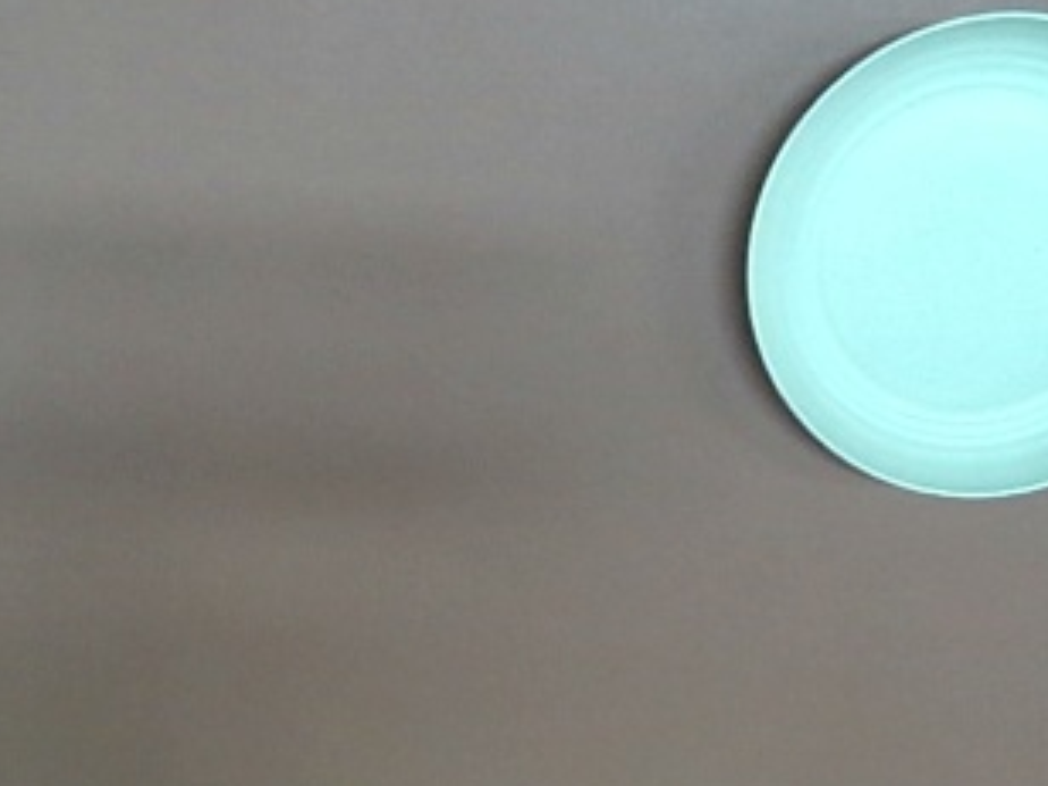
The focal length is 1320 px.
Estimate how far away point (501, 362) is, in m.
0.650
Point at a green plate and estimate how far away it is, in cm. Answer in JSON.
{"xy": [995, 253], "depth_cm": 61.7}
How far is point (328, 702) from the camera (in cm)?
70.5
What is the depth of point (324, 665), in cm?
69.9
